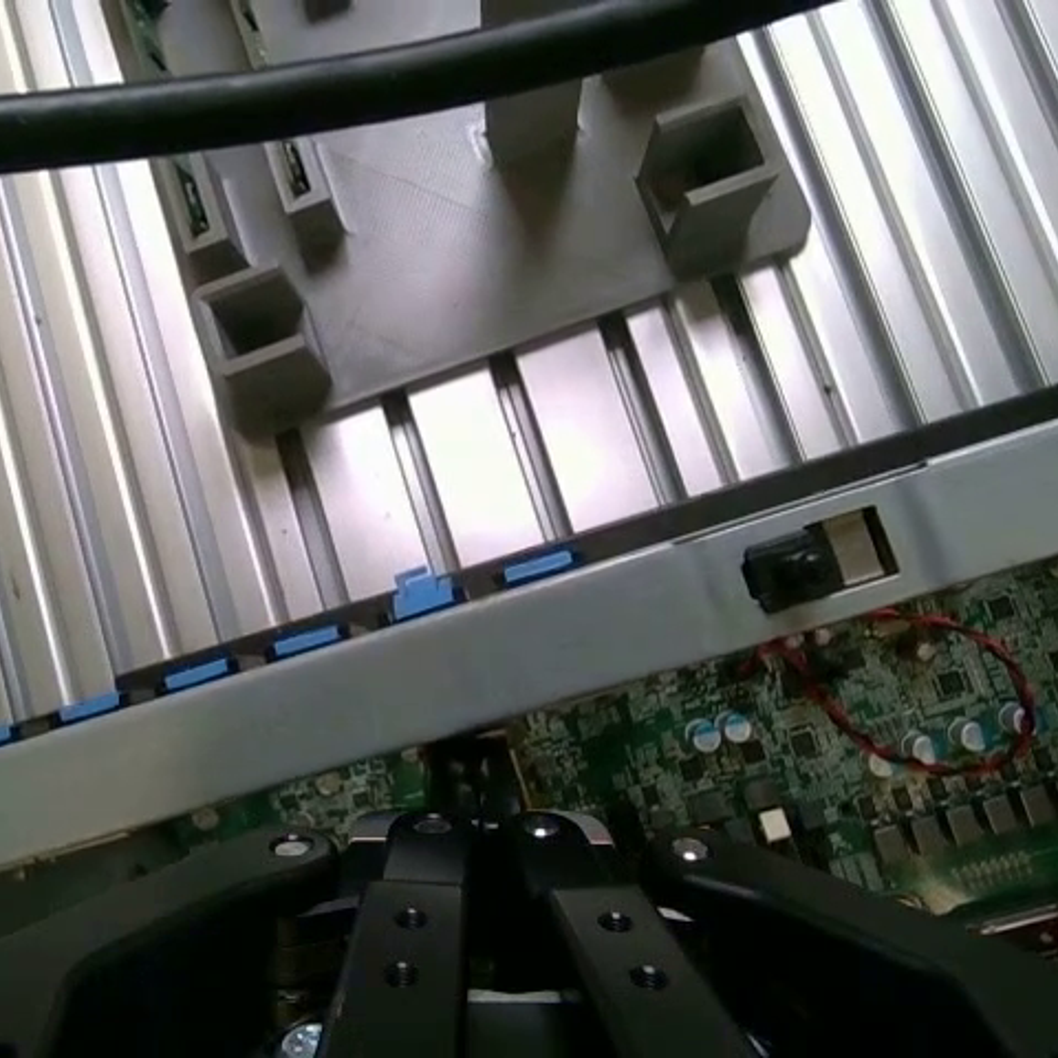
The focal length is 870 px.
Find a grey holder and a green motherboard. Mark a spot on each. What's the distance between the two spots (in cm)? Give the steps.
Grey holder: at (706, 175), depth ~ 27.7 cm
Green motherboard: at (721, 743), depth ~ 25.8 cm
Difference in the image plane ~ 17.8 cm
Depth difference = 27.7 - 25.8 = 1.9 cm
Straight-line distance = sqrt(difference in the image plane**2 + depth difference**2) = sqrt(17.8**2 + 1.9**2) = 17.9 cm
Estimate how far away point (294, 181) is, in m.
0.283
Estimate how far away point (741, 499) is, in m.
0.268
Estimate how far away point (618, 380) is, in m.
0.294
